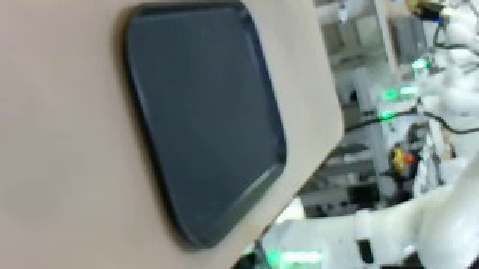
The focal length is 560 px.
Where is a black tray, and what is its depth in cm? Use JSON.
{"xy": [195, 60], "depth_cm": 63.9}
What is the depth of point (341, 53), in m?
2.919
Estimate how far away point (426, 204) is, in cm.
100.4
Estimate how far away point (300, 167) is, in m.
0.905
